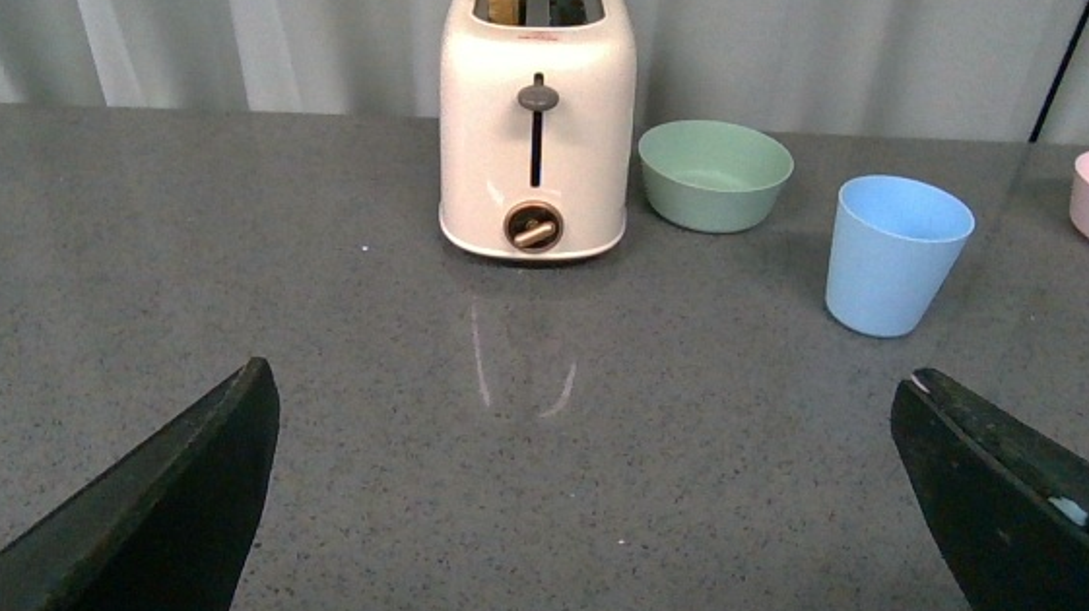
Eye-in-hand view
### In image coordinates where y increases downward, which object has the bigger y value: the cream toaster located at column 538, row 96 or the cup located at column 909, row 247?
the cup

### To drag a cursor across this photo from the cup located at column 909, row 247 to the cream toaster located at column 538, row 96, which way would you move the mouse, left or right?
left

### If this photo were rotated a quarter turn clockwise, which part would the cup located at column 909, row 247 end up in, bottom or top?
bottom

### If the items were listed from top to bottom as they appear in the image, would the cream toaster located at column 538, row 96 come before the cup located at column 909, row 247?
yes

